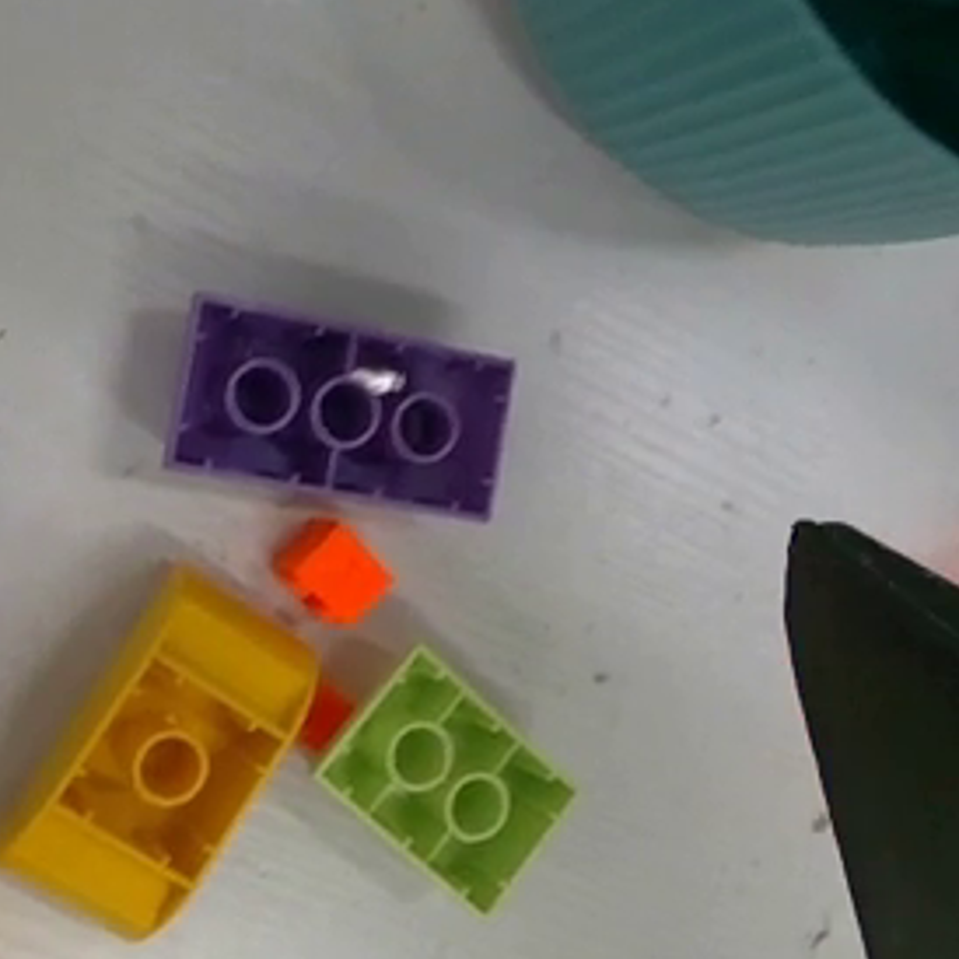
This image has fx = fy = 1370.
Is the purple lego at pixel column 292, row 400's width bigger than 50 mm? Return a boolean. false
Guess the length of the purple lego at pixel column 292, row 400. about 62 mm
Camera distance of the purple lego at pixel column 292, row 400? about 247 mm
